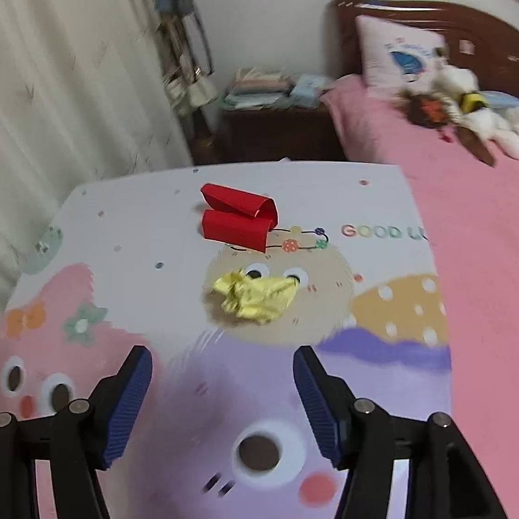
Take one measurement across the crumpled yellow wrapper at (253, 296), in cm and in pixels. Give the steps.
Real size: about 4.3 cm
Opposite edges: (250, 321), (257, 276)
Size in the image = sqrt((257 - 250)^2 + (321 - 276)^2) = 46 px
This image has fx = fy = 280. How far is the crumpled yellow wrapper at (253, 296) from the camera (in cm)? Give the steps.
Depth = focal length * real size / size in the image = 280 * 4.3 / 46 = 26.2 cm
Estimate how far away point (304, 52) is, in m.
0.949
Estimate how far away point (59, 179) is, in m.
0.530
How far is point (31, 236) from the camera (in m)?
0.475
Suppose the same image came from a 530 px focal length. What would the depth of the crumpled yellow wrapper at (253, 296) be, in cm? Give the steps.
Depth = focal length * real size / size in the image = 530 * 4.3 / 46 = 49.5 cm
